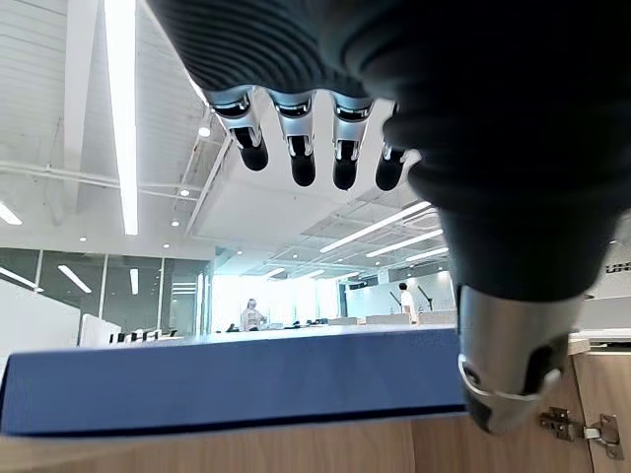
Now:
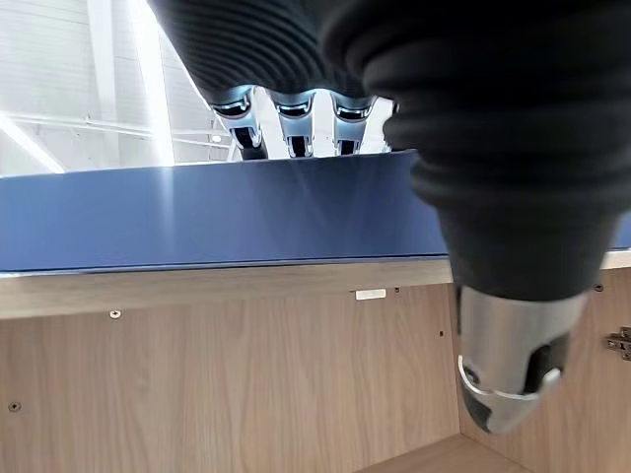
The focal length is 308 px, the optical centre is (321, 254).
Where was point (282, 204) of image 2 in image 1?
[251, 379]
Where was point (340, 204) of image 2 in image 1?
[296, 380]
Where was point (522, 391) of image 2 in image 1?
on the gripper
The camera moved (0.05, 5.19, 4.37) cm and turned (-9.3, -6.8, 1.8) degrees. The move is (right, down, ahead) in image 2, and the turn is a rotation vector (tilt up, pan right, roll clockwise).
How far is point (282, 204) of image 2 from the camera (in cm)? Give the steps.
Same point in image 1: (251, 379)
Lens distortion: small
Without the rotation = (251, 379) rotated by (9.3, 6.8, -1.8) degrees = (294, 324)
Shift in y = 324 - 204 = 120 px
Pixels from centre = 324 - 254 = 70 px
Depth = (focal length * move down - pixels from centre * move ahead) / shift = (308 * 5.19 - 70 * 4.37) / 120 = (1598.52 - 305.9) / 120 = 1292.62 / 120 = 10.8 cm
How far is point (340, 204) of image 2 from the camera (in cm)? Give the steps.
Same point in image 1: (296, 380)
Lens distortion: small
Without the rotation = (296, 380) rotated by (9.3, 6.8, -1.8) degrees = (336, 325)
Shift in y = 325 - 204 = 121 px
Pixels from centre = 325 - 254 = 71 px
Depth = (focal length * move down - pixels from centre * move ahead) / shift = (308 * 5.19 - 71 * 4.37) / 121 = (1598.52 - 310.27) / 121 = 1288.25 / 121 = 10.6 cm
